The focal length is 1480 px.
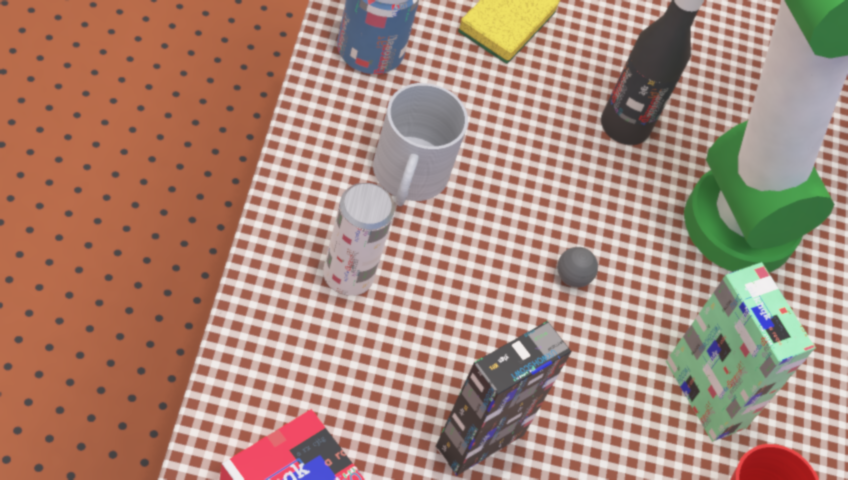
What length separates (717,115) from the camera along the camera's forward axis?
1.714 meters

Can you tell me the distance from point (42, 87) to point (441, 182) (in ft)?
3.472

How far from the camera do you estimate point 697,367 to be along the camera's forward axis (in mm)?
1468

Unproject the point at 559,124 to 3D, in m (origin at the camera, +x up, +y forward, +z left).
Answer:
(0.130, 1.664, -0.153)

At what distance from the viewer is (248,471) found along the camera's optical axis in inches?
52.24

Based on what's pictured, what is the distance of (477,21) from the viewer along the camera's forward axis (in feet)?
5.549

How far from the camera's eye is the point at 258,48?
2510mm

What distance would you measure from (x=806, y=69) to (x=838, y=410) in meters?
0.404

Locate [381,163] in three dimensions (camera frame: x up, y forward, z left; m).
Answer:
(0.081, 1.553, 0.045)

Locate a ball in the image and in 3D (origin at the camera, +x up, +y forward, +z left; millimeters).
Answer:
[577,266], at (-27, 1519, -158)

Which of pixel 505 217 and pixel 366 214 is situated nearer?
pixel 366 214

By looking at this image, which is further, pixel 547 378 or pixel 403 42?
pixel 403 42

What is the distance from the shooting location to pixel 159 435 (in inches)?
82.94

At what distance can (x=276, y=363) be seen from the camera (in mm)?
1441

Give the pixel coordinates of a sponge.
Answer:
(506, 24)

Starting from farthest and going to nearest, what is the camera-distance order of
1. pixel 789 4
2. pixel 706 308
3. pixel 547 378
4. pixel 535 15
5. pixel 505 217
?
pixel 535 15 → pixel 505 217 → pixel 706 308 → pixel 547 378 → pixel 789 4

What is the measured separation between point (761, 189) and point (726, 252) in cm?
9.5

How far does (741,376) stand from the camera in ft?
4.591

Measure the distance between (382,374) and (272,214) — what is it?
0.692 feet
